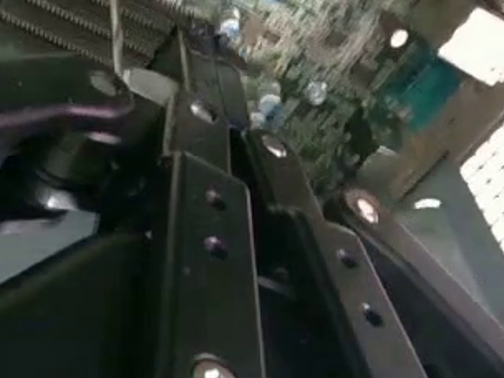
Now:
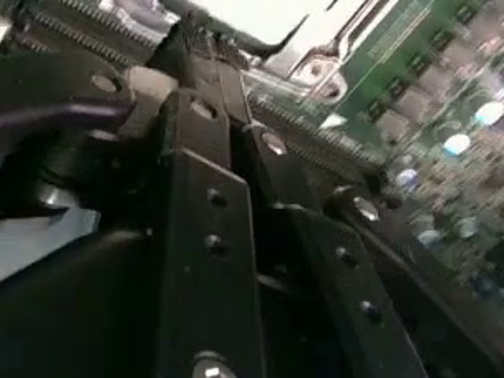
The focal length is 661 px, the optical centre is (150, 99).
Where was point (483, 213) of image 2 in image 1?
[332, 76]
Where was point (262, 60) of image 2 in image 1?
out of view
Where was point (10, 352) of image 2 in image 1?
on the gripper
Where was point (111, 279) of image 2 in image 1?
on the gripper
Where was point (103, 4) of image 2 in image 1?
out of view
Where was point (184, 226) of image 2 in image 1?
on the gripper
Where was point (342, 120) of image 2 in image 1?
out of view
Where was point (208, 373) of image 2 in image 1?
on the gripper
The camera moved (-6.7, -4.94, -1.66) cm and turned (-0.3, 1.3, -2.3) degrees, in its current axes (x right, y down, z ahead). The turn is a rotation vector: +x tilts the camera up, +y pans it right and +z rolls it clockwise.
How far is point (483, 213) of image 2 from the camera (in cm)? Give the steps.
In image 1: (332, 76)
Lens distortion: small
Corrected for the turn = (332, 76) rotated by (0.3, -1.3, 2.3) degrees = (317, 80)
Parallax in x = 317 - 483 = -166 px
Pixels from centre = 317 - 150 = 167 px
Depth = (focal length * move right - pixels from centre * move ahead) / parallax = (661 * (-6.7) - 167 * (-1.66)) / (-166) = (-4428.7 - (-277.22)) / (-166) = -4151.48 / (-166) = 25.0 cm
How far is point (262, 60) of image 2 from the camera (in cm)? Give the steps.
In image 1: out of view, so can't triangulate
Depth: about 20.7 cm
